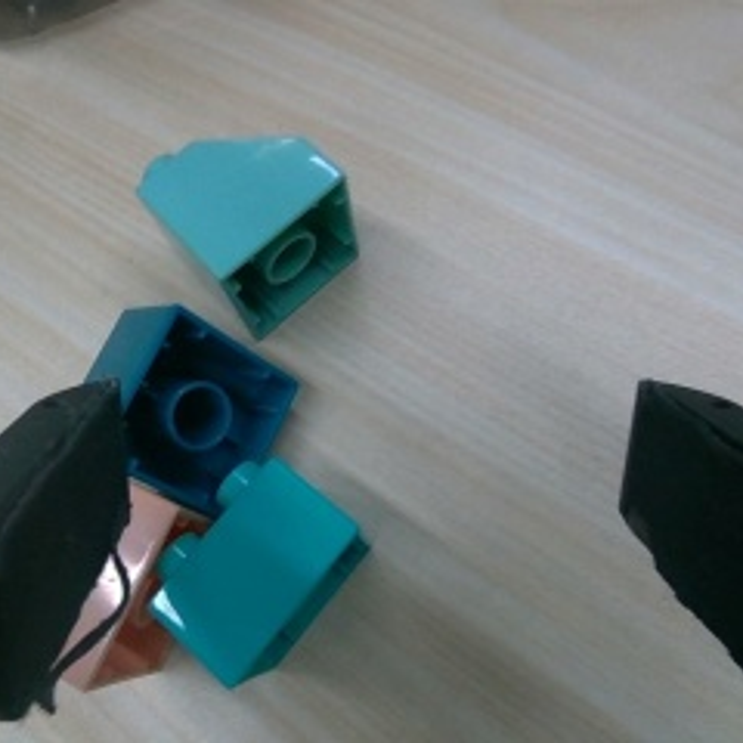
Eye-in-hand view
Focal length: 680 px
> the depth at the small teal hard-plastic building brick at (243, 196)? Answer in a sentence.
I'd say 5in.
